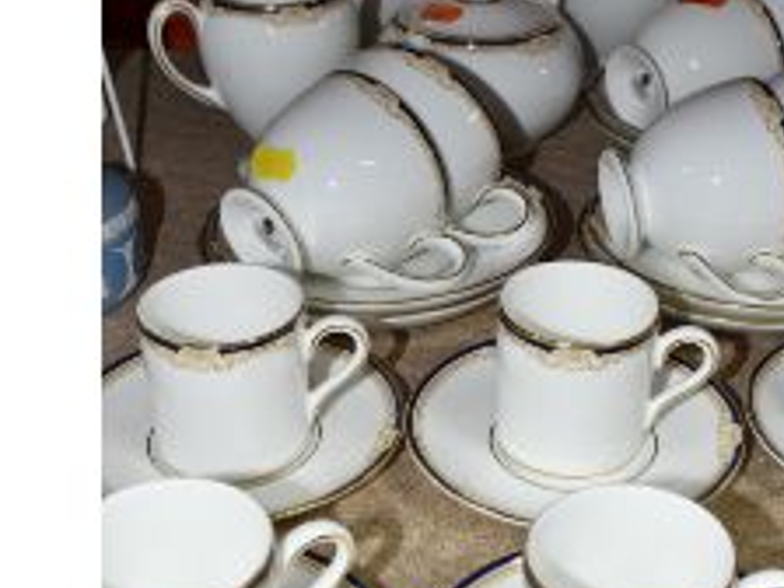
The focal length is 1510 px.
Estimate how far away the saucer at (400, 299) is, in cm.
94.2
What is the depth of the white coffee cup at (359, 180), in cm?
92.6
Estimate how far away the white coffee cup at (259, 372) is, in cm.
77.5
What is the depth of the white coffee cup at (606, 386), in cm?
78.8
